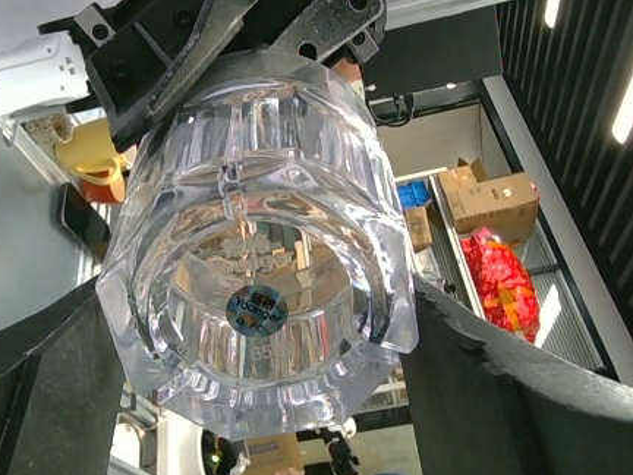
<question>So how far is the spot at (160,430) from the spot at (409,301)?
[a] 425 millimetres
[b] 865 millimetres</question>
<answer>[b]</answer>
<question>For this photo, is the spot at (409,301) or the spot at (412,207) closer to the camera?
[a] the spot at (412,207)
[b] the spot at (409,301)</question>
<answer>[b]</answer>
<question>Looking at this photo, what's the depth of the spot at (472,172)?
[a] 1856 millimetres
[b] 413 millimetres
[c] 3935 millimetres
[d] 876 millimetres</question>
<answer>[c]</answer>
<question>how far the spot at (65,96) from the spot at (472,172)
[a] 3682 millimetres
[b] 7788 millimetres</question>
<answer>[a]</answer>
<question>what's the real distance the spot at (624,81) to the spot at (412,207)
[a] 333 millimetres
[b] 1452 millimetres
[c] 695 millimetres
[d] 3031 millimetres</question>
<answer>[b]</answer>
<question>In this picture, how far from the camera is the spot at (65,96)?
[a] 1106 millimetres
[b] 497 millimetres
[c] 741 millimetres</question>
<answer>[b]</answer>
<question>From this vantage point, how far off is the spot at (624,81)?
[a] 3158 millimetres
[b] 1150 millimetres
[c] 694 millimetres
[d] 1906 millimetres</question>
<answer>[a]</answer>
